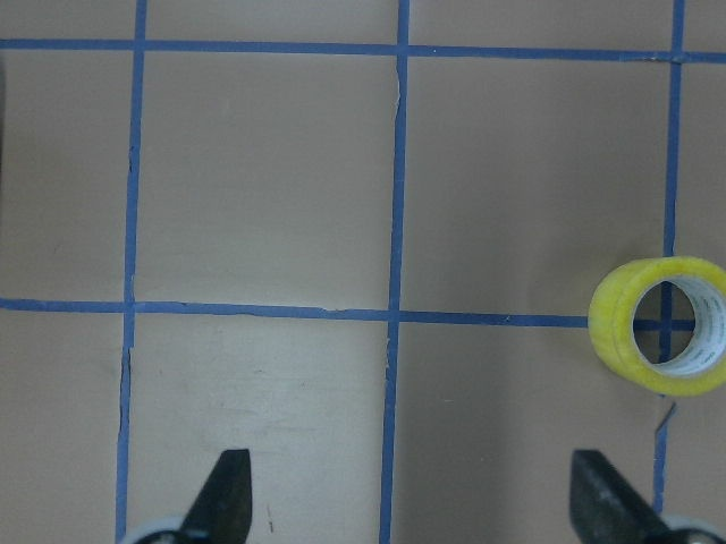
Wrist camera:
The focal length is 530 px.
* **gripper tip distance to the tape at (697, 371) (centimetres):** 37
